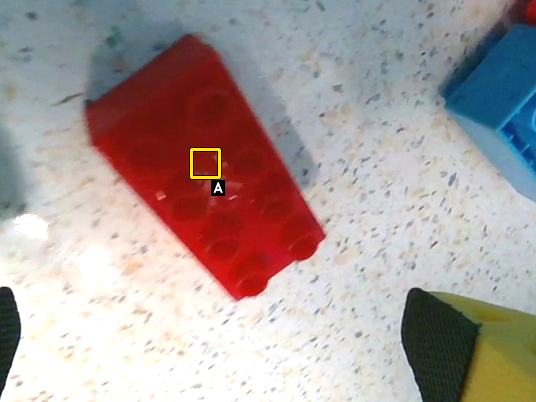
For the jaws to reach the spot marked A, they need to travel 0 cm to the left, 3 cm up and 2 cm forward.
